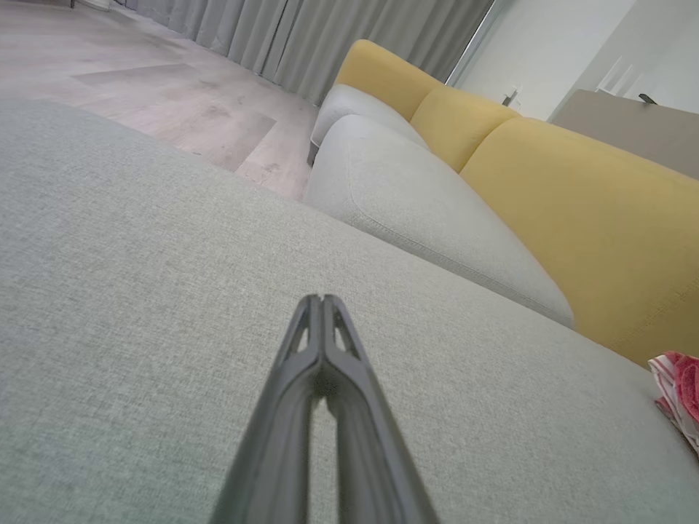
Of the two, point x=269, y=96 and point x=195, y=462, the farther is point x=269, y=96.
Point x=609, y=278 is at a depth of 78.6 centimetres.
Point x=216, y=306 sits 19.9 centimetres from the camera.
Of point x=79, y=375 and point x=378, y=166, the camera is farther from point x=378, y=166.
